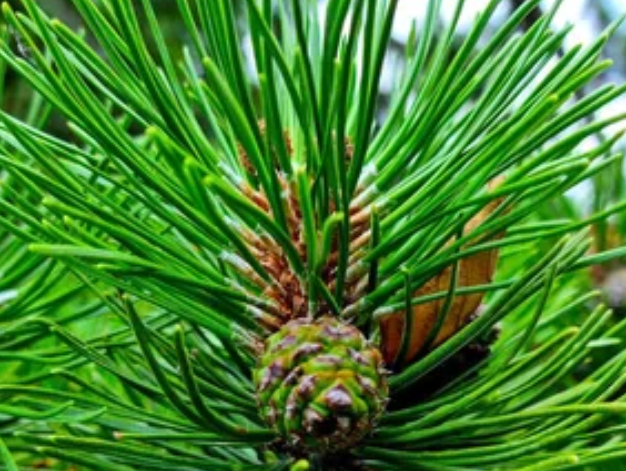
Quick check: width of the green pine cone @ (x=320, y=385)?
2.2 cm.
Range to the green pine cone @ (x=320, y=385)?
22.3 cm.
